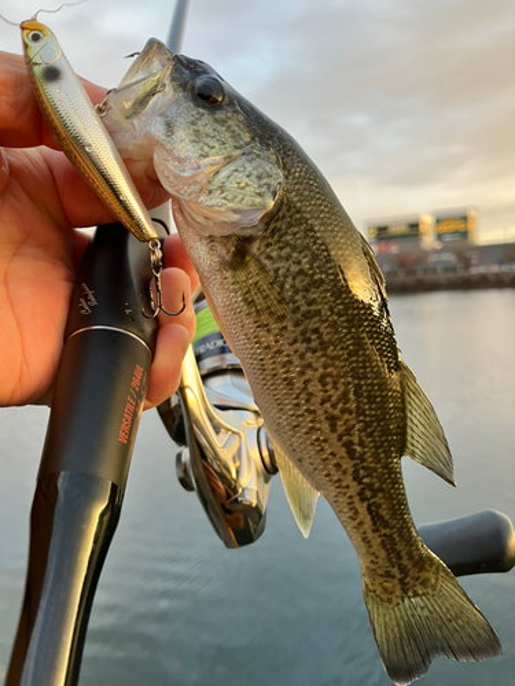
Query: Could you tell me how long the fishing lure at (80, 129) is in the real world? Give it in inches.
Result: approx. 2.6 inches
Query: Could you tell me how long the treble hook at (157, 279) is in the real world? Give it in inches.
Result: approx. 0.8 inches
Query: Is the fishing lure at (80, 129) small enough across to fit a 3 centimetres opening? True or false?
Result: true
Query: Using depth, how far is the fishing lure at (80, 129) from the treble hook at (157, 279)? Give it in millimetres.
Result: approx. 47 millimetres
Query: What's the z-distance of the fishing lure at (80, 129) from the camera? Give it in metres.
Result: approx. 0.177 metres
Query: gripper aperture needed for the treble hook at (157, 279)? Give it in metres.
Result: approx. 0.010 metres
